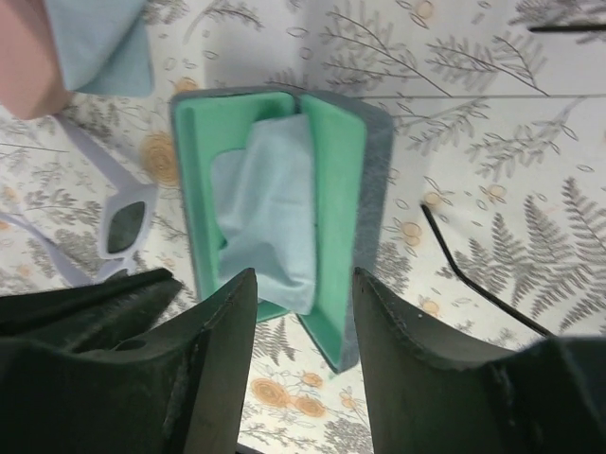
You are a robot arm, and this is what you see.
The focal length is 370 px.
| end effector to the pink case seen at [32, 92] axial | 14.0 cm. |
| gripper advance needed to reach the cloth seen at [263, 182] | 7.4 cm. |
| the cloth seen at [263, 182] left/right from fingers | 2.2 cm left. |
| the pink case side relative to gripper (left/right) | Left. |
